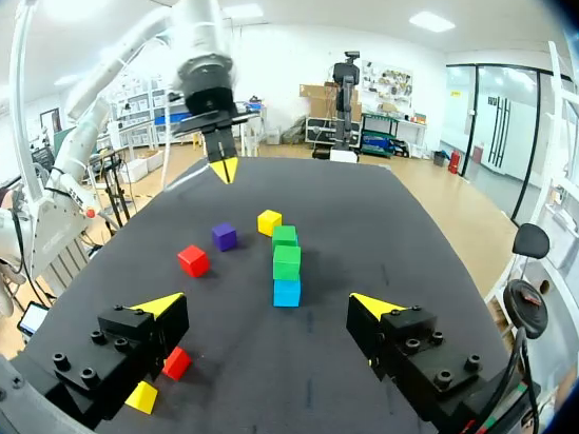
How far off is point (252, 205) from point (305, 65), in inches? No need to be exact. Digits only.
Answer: 166
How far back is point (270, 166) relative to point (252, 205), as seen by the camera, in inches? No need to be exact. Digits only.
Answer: 8
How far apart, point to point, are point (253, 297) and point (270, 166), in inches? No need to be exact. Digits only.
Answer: 19
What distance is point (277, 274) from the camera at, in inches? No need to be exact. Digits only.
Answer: 10
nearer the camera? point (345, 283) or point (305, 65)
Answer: point (345, 283)
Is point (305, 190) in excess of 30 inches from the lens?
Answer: no
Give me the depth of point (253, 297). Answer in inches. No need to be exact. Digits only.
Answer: 10
